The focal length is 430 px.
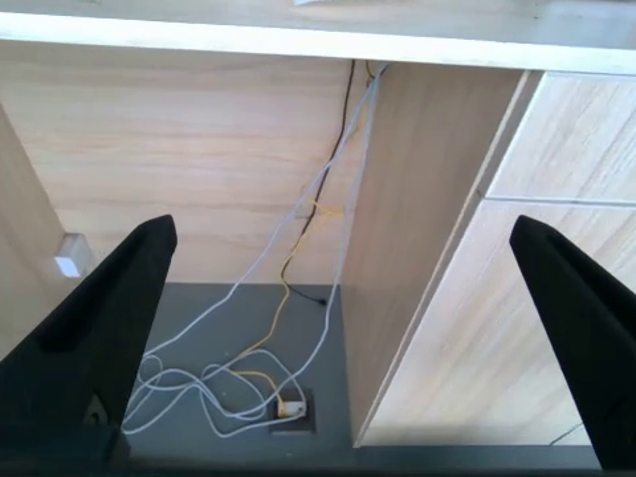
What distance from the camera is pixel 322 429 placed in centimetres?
108.8

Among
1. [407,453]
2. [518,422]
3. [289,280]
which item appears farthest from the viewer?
[289,280]

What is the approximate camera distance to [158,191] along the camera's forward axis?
1.07 metres

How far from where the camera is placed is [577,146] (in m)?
0.36

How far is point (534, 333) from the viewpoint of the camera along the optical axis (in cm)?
59.0

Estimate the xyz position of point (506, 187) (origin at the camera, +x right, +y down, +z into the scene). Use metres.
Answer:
(0.168, -0.045, 0.399)

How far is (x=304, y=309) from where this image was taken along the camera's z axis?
1.28m

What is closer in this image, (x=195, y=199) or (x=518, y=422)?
(x=518, y=422)

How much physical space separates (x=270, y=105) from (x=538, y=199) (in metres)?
0.63

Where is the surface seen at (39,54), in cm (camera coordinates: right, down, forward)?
(-51.3, -33.8, 83.3)

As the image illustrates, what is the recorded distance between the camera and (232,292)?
130.9 centimetres

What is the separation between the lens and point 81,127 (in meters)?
0.94

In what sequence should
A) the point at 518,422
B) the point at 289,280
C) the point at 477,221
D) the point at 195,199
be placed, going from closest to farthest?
the point at 477,221, the point at 518,422, the point at 195,199, the point at 289,280

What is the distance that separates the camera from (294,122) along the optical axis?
0.94m

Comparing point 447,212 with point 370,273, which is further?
point 370,273

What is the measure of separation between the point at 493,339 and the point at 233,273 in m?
0.85

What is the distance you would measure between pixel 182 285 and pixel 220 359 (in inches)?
10.66

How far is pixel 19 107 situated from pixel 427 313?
0.89m

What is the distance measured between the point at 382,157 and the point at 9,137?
76.0 cm

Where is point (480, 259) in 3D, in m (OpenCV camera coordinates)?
(0.173, 0.022, 0.477)

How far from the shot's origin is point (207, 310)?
127.0 cm

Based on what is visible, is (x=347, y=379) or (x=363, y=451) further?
(x=347, y=379)

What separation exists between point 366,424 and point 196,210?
63.7cm
